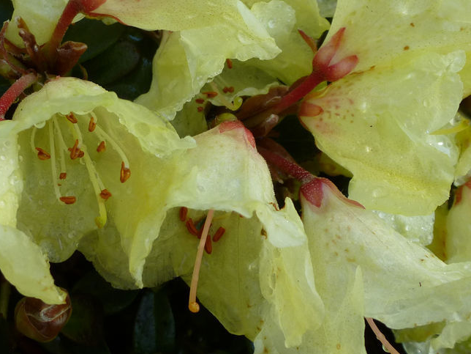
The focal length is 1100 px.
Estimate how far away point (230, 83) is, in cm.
14.7
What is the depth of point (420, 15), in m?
0.133
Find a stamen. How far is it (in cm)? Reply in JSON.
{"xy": [197, 264], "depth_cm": 13.0}
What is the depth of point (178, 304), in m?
0.158
